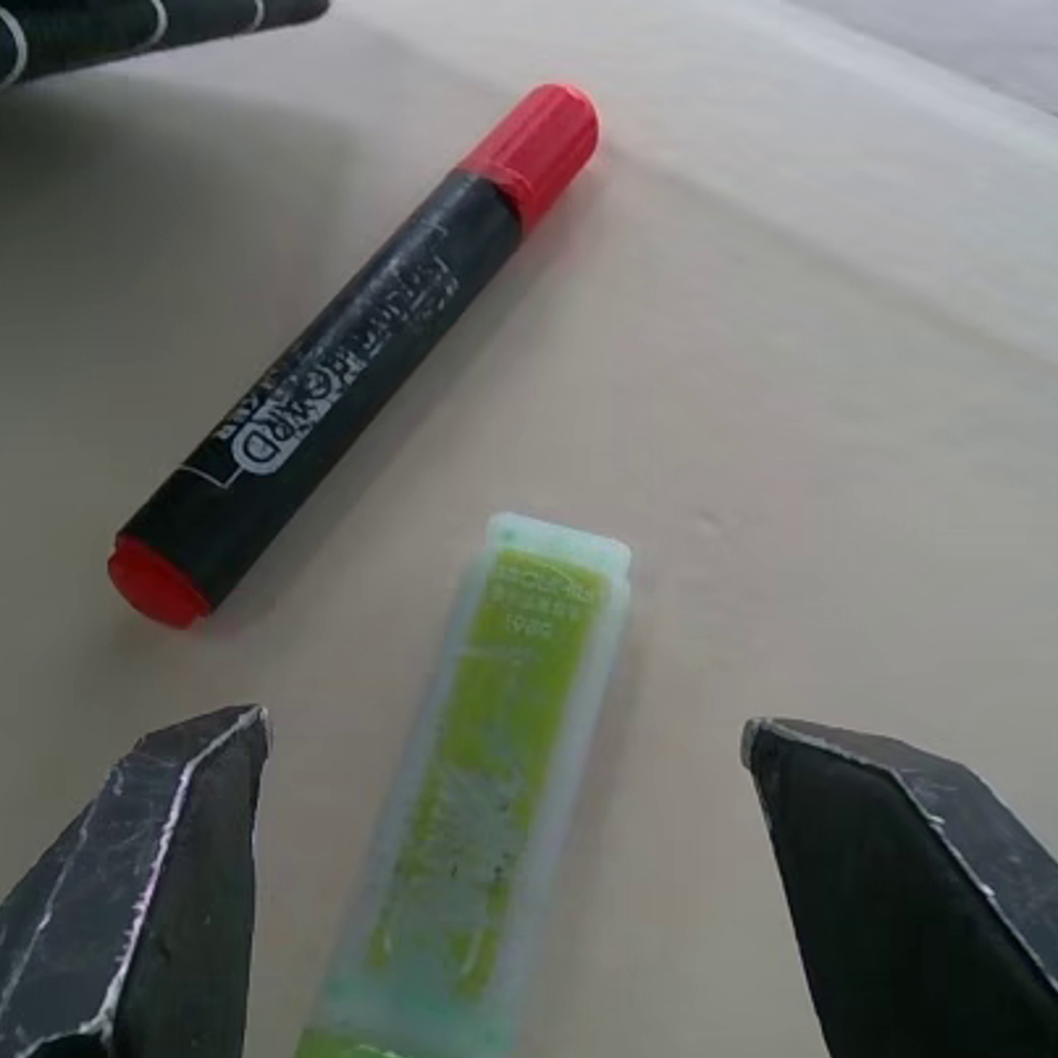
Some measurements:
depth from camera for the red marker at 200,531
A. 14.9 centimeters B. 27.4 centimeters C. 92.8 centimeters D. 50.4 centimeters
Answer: A
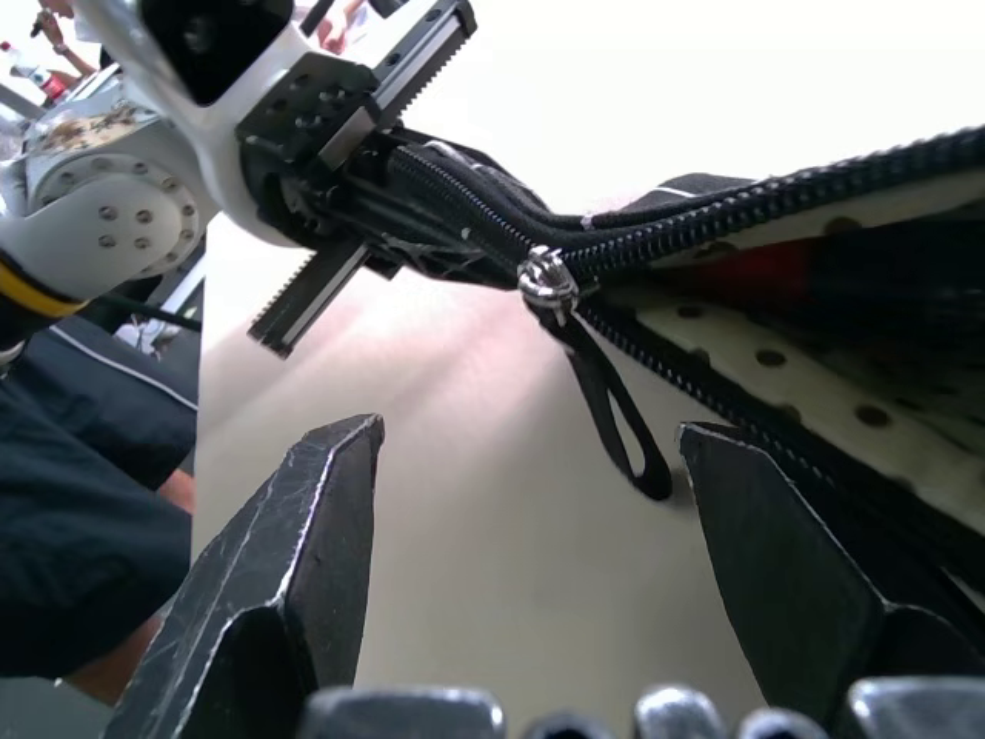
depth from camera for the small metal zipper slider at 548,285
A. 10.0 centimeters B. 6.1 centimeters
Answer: A
